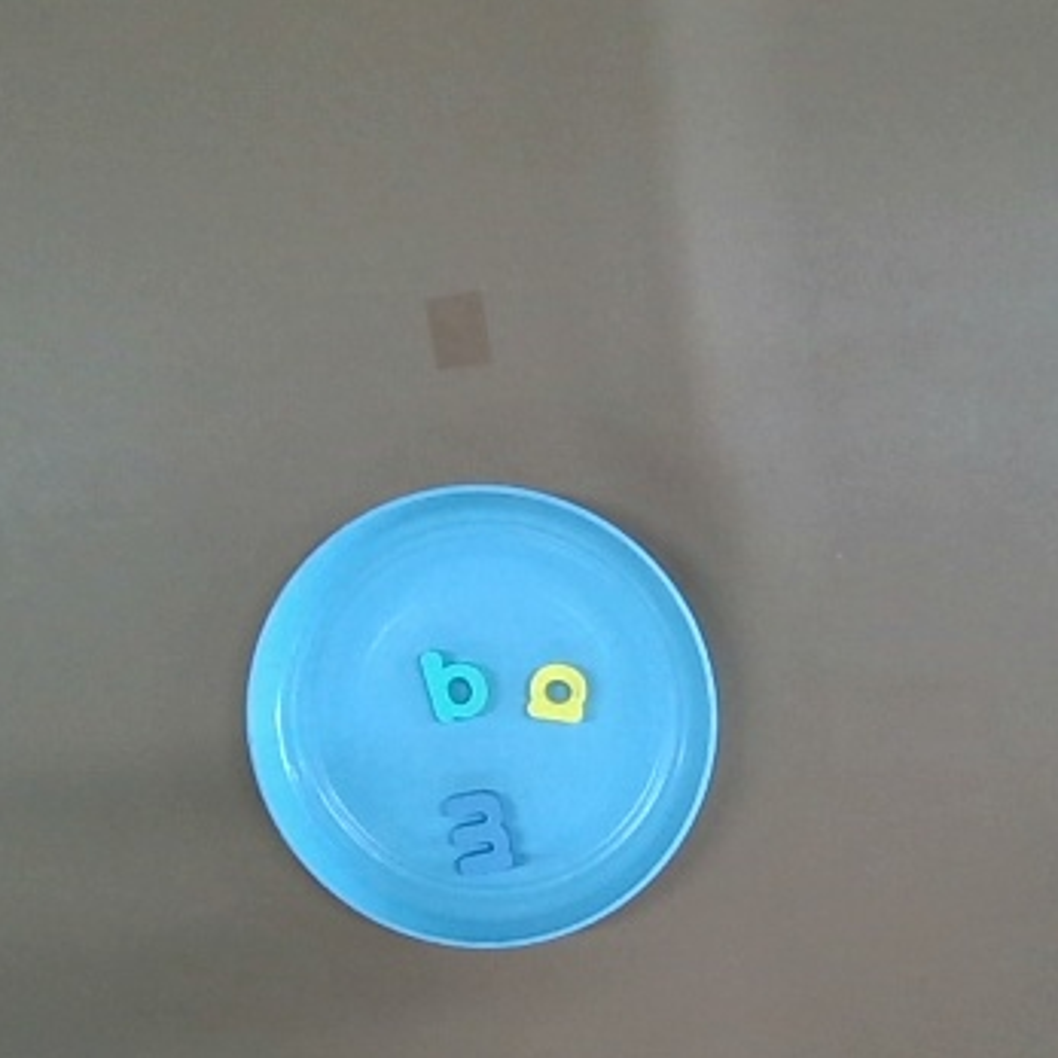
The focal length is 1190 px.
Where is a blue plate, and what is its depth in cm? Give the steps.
Position in the image: (483, 693)
Edges: (248, 718), (714, 718)
Size in pixels = 714 - 248 = 466 px
Physical size ≈ 19.6 cm
Distance = focal length × physical size / size in pixels = 1190 × 19.6 / 466 = 50.1 cm
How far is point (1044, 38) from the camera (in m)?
0.494
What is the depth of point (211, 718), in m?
0.517
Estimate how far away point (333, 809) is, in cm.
51.5
